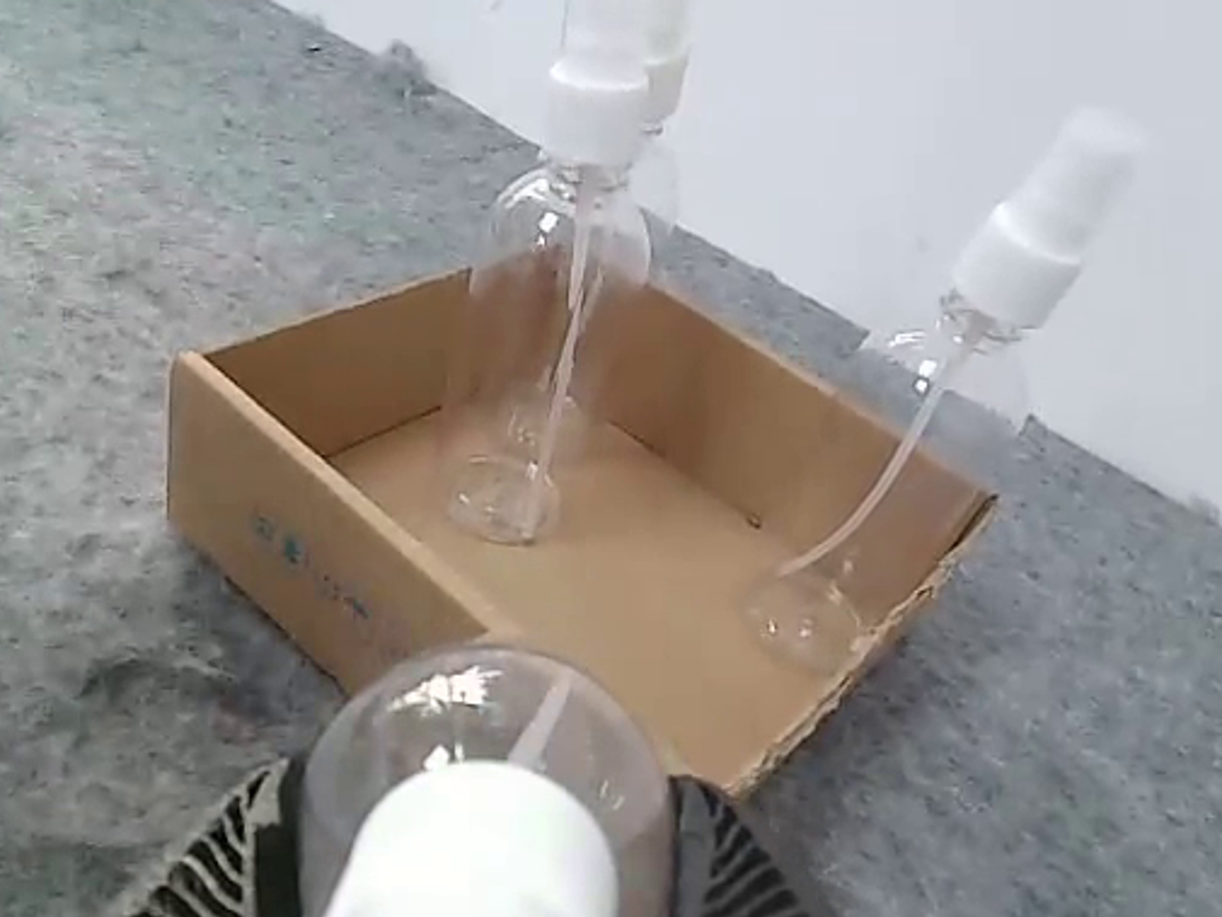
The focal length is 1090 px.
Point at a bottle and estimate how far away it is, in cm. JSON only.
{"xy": [940, 381], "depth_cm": 29.9}
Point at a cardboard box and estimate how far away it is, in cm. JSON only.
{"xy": [323, 381], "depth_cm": 36.1}
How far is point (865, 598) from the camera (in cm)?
36.4
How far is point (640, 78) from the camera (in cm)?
29.2
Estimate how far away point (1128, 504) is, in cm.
46.7
